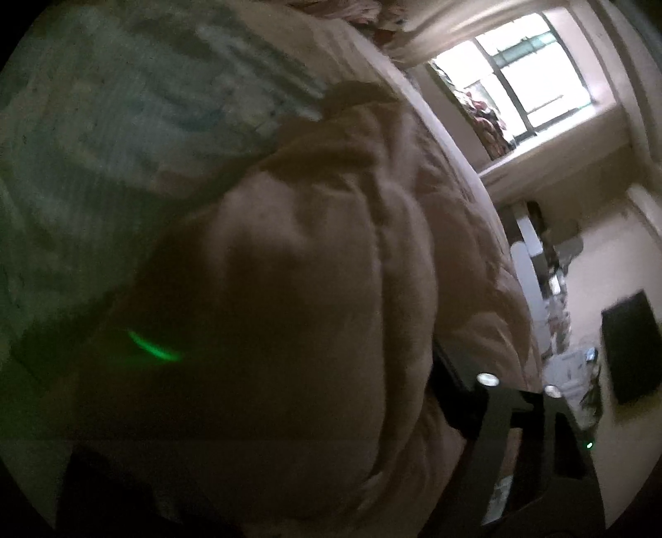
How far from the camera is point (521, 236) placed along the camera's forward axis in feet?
6.445

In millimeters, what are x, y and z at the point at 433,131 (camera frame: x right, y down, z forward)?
(372, -481, 781)

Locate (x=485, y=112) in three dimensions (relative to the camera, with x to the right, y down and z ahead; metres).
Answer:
(1.612, -1.580, 1.939)

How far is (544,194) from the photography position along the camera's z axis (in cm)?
197.8

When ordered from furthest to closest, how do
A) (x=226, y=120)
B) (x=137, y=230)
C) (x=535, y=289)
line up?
(x=535, y=289) → (x=226, y=120) → (x=137, y=230)

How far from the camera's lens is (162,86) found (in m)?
0.136

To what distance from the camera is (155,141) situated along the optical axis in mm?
123

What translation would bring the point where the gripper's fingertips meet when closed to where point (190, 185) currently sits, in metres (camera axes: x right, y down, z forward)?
(-0.085, -0.082, 0.001)

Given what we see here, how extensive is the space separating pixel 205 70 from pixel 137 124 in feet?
0.359

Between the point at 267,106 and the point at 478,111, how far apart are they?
274.8 centimetres

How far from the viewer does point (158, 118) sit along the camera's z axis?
0.420ft

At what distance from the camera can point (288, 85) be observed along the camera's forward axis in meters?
0.244

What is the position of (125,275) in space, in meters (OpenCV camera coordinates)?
(-0.094, 0.005, 0.089)

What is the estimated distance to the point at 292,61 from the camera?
0.279m

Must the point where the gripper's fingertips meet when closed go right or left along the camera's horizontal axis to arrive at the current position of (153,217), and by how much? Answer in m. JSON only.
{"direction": "left", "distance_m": 0.093}

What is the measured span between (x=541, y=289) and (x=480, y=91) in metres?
2.305

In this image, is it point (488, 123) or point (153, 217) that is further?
point (488, 123)

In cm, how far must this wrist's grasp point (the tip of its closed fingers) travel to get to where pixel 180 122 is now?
17.7

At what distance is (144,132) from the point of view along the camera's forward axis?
118 millimetres

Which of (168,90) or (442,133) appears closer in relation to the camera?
(168,90)

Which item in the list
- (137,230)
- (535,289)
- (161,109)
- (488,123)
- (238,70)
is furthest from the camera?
(488,123)

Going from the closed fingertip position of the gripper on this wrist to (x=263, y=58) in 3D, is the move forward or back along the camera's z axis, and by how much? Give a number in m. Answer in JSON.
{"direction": "forward", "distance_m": 0.105}

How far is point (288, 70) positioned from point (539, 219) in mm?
2949

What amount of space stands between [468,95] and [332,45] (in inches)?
94.89

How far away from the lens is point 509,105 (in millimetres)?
2045

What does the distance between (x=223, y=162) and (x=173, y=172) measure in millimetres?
39

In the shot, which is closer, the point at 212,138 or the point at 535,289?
the point at 212,138
